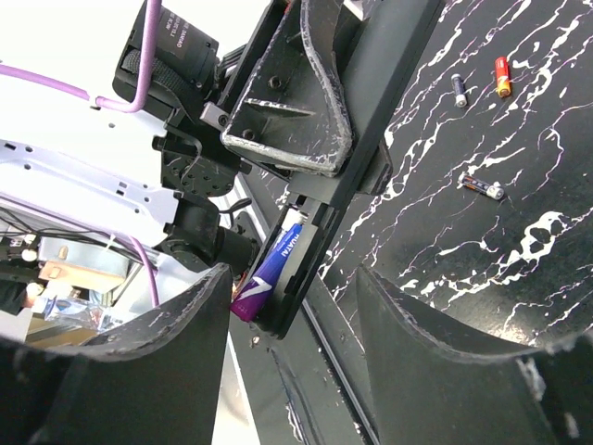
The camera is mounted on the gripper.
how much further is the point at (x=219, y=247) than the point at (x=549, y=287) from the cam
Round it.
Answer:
0.23 meters
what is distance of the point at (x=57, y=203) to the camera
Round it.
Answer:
0.38 meters
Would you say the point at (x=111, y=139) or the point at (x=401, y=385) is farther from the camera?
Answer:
The point at (x=111, y=139)
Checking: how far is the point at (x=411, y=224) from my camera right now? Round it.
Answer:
0.37 meters
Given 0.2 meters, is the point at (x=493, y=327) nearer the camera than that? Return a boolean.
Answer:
False
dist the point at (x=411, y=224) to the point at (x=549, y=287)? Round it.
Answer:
0.14 meters
